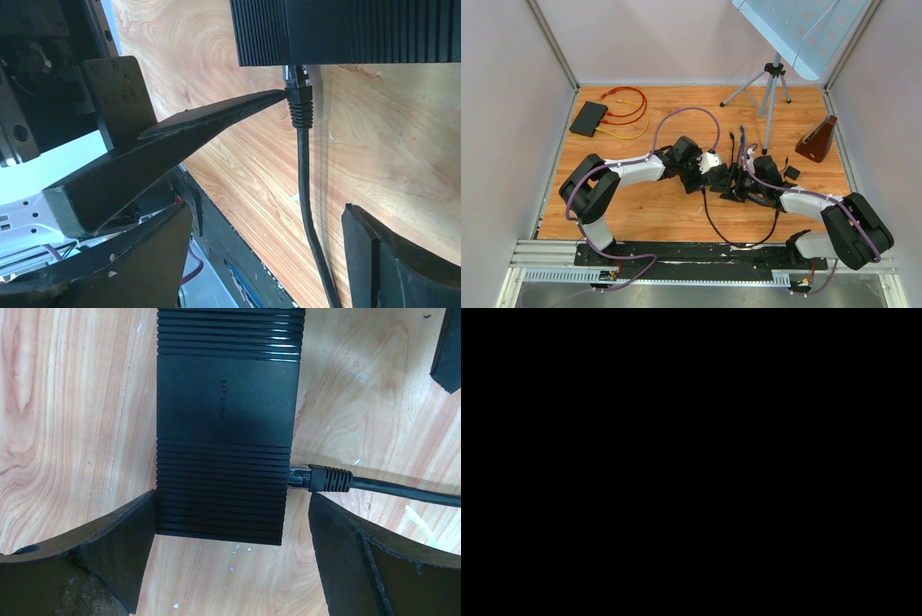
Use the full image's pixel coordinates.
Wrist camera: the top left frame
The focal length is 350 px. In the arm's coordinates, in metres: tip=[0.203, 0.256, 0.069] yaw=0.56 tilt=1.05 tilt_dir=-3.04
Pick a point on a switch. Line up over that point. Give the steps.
Switch: at (391, 15)
Spot straight below the gripper: (361, 176)
Error right in the picture ≈ 0.032 m
Error up in the picture ≈ 0.077 m
Picture right, in the arm's axes = (cos(yaw), sin(yaw)) = (cos(0.56), sin(0.56)) = (0.847, 0.531)
Picture up, in the arm's axes = (-sin(yaw), cos(yaw)) = (-0.531, 0.847)
Move = error right × picture right + error up × picture up = 0.032 × (0.847, 0.531) + 0.077 × (-0.531, 0.847) = (-0.014, 0.082) m
New position = tip + move = (0.203, 0.256) + (-0.014, 0.082) = (0.189, 0.338) m
Distance to move = √((-0.014)² + 0.082²) = 0.083 m
Lined up before the move (within 0.02 m)? 0.083 ≥ 0.02, so no
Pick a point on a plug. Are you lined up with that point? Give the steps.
Plug: at (298, 97)
Spot straight below the gripper: (361, 176)
Error right in the picture ≈ -0.030 m
Error up in the picture ≈ 0.035 m
Picture right, in the arm's axes = (cos(yaw), sin(yaw)) = (cos(0.56), sin(0.56)) = (0.847, 0.531)
Picture up, in the arm's axes = (-sin(yaw), cos(yaw)) = (-0.531, 0.847)
Move = error right × picture right + error up × picture up = -0.030 × (0.847, 0.531) + 0.035 × (-0.531, 0.847) = (-0.044, 0.014) m
New position = tip + move = (0.203, 0.256) + (-0.044, 0.014) = (0.159, 0.270) m
Distance to move = √((-0.044)² + 0.014²) = 0.046 m
Lined up (within 0.02 m)? 0.046 ≥ 0.02, so no
